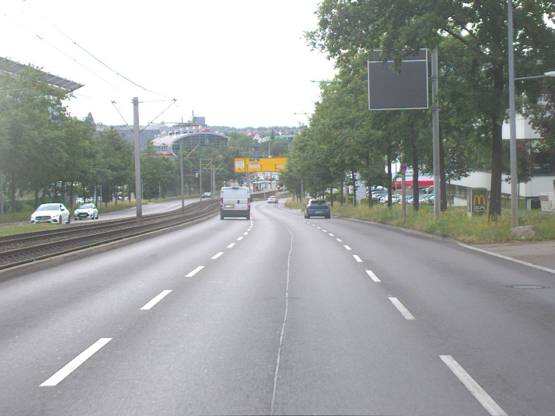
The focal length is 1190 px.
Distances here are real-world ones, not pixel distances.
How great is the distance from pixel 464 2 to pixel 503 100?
3859 millimetres

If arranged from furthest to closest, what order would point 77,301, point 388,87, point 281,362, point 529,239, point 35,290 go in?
point 388,87 → point 529,239 → point 35,290 → point 77,301 → point 281,362

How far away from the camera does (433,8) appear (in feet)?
125

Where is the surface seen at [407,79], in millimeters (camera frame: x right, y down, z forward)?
(5229, -5143, 47768)

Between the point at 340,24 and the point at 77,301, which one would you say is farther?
the point at 340,24

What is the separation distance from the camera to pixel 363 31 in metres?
37.2

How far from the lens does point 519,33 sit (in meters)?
36.6

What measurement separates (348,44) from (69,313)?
2567 cm

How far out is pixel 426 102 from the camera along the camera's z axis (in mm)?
47723

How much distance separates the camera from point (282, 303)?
15942mm

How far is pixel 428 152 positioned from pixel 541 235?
24139mm

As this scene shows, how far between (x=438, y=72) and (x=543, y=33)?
406 inches

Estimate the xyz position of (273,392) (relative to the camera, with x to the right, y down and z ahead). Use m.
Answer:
(-0.03, 1.37, 8.85)

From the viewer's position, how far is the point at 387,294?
17.5 meters

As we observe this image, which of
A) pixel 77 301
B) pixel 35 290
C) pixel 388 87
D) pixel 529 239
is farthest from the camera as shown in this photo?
pixel 388 87

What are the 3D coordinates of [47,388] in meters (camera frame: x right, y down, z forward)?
(-1.75, 1.36, 9.07)

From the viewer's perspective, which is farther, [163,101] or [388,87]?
[163,101]

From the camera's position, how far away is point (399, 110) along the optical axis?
47625 millimetres

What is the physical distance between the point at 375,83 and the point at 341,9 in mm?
12521

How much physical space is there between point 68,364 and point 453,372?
10.9ft

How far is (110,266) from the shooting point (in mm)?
23916

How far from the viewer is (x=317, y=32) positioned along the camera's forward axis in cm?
3764
